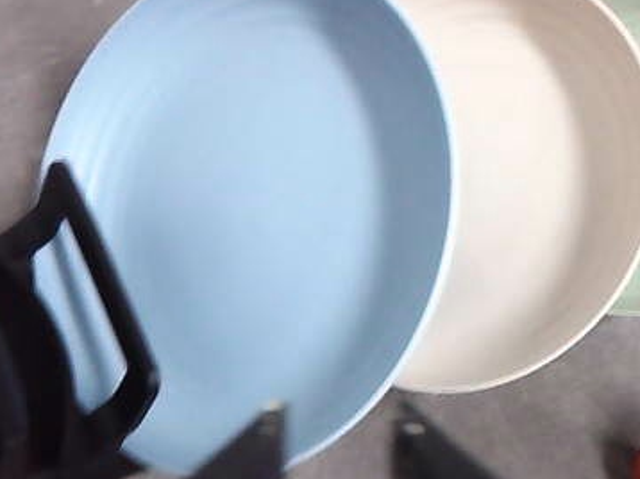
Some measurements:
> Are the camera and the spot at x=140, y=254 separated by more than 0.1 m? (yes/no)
yes
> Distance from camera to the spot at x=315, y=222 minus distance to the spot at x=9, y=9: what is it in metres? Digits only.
-0.173
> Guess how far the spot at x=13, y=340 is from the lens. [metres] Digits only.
0.345
